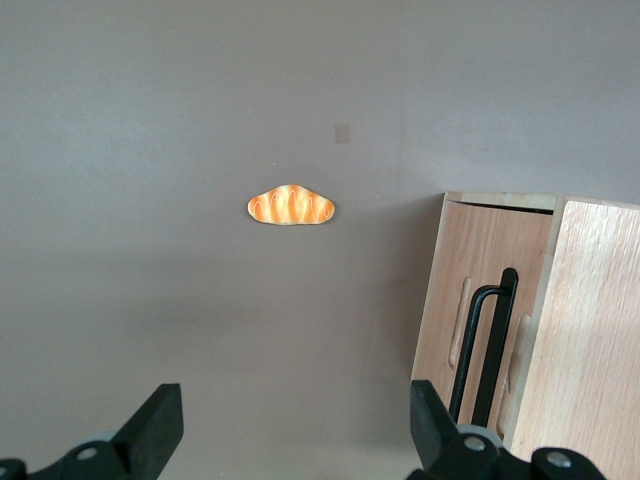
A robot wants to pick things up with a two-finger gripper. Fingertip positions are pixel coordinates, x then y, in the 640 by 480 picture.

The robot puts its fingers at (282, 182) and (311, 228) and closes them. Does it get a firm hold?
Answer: Yes

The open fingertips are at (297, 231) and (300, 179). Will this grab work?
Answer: Yes

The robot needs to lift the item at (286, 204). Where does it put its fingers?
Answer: [[291, 180], [292, 229]]

